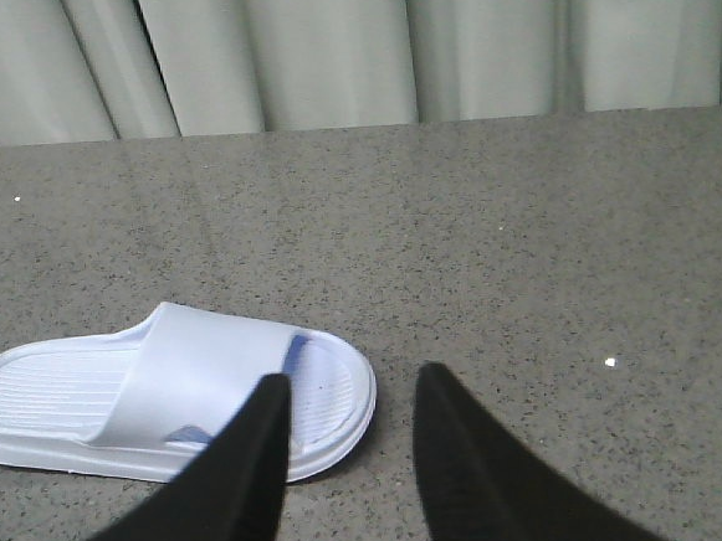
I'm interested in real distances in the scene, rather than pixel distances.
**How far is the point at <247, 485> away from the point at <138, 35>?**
Roughly 0.631 metres.

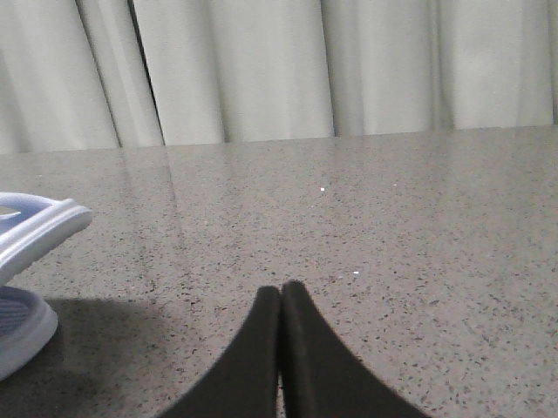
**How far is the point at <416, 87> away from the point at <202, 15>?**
Roughly 0.312 metres.

